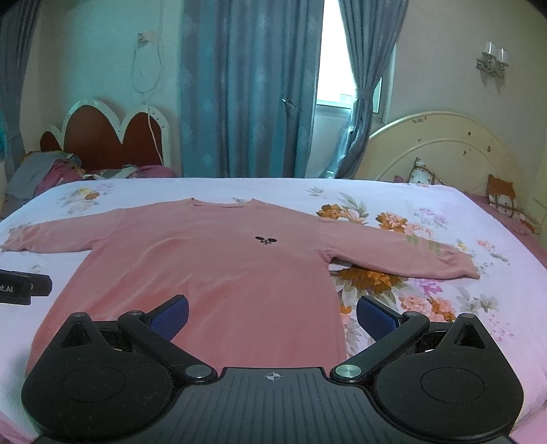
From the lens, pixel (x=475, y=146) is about 55.6 in away.
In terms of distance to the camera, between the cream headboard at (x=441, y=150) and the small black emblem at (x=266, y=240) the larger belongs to the cream headboard.
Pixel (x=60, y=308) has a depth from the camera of 11.9 in.
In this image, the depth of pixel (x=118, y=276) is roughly 15.5 in.
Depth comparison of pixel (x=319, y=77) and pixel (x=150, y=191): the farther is pixel (x=319, y=77).
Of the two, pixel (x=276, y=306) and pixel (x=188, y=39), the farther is pixel (x=188, y=39).
